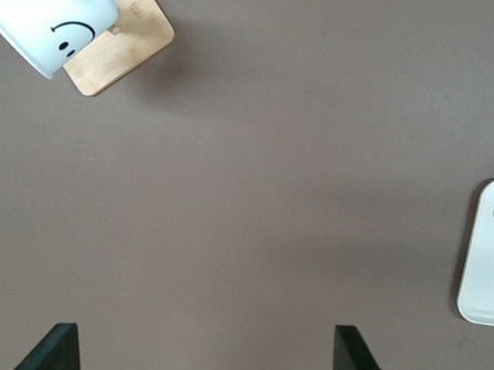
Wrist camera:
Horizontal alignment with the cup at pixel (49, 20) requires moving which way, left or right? left
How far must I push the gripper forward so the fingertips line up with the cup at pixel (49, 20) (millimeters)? 187
